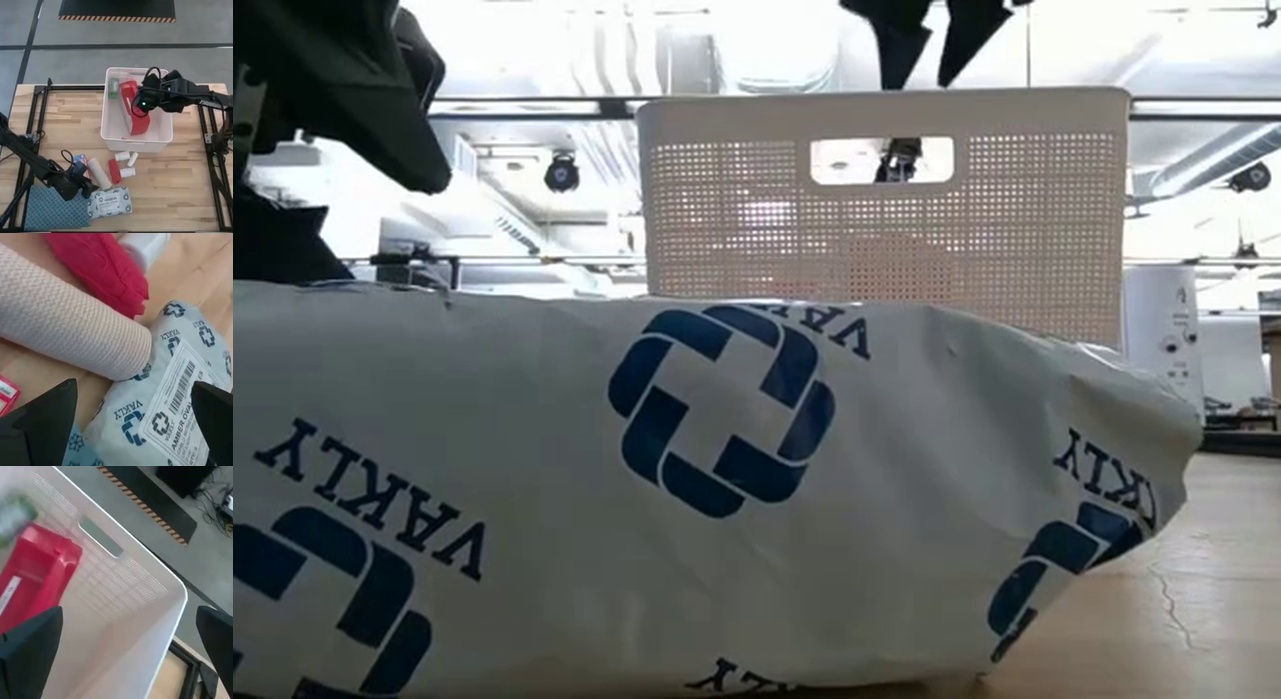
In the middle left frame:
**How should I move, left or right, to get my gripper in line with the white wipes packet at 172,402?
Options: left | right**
right

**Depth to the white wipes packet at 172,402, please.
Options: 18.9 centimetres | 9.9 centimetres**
18.9 centimetres

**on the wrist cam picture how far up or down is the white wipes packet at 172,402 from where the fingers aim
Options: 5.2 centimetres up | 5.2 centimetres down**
5.2 centimetres down

